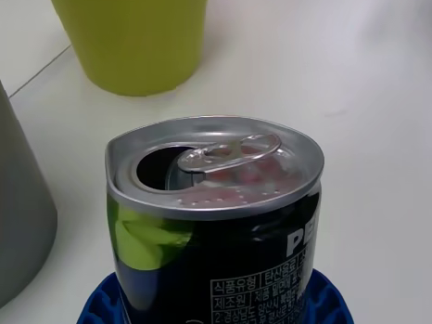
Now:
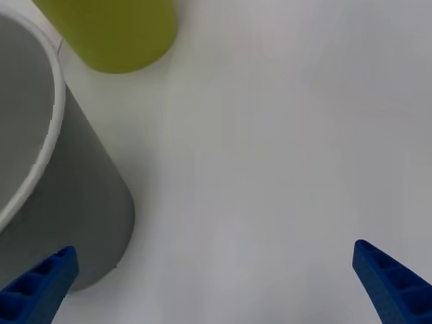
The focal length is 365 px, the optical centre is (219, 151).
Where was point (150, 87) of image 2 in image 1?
[140, 118]
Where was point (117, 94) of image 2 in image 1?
[102, 113]
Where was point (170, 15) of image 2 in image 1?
[190, 50]
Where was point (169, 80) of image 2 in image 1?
[163, 117]
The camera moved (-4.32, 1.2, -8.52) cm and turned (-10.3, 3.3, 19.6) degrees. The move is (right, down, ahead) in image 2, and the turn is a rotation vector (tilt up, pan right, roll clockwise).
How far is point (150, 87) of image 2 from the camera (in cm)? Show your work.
In image 1: (140, 118)
Lens distortion: small
Without the rotation = (140, 118) rotated by (10.3, -3.3, -19.6) degrees = (97, 84)
Disparity in x = 97 - 150 = -53 px
Pixels from centre = 97 - 219 = -122 px
Depth = (focal length × move right - pixels from centre × move ahead) / disparity = (365 × (-4.32) - (-122) × (-8.52)) / (-53) = (-1576.8 - 1039.44) / (-53) = -2616.24 / (-53) = 49.4 cm
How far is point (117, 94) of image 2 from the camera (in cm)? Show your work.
In image 1: (102, 113)
Lens distortion: small
Without the rotation = (102, 113) rotated by (10.3, -3.3, -19.6) degrees = (58, 92)
Disparity in x = 58 - 117 = -59 px
Pixels from centre = 58 - 219 = -161 px
Depth = (focal length × move right - pixels from centre × move ahead) / disparity = (365 × (-4.32) - (-161) × (-8.52)) / (-59) = (-1576.8 - 1371.72) / (-59) = -2948.52 / (-59) = 50.0 cm
